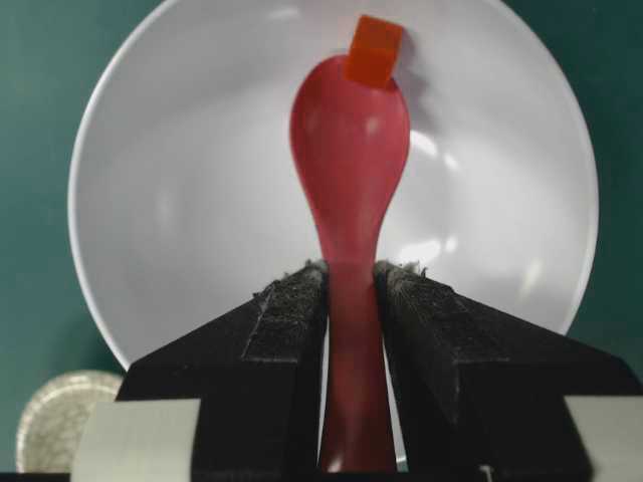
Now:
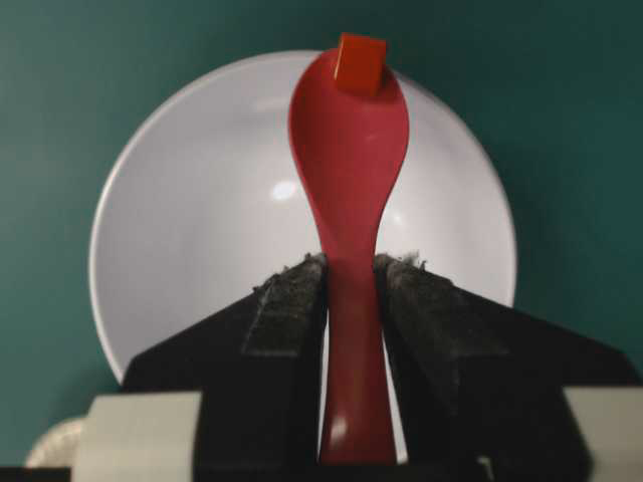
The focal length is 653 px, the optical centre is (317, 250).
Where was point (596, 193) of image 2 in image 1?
out of view
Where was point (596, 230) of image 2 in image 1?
out of view
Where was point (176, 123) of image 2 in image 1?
[165, 29]
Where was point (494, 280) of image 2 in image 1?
[564, 228]
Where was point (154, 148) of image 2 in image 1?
[139, 62]
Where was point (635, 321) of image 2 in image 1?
out of view
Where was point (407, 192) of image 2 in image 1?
[457, 111]
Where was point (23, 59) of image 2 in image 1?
out of view
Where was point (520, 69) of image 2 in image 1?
out of view
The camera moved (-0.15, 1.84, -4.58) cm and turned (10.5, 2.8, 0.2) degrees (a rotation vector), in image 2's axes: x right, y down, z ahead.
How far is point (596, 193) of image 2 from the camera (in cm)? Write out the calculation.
In image 1: out of view, so can't triangulate
Estimated depth ≈ 30.1 cm
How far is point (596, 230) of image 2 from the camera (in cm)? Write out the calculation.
In image 1: out of view, so can't triangulate
Estimated depth ≈ 30.1 cm
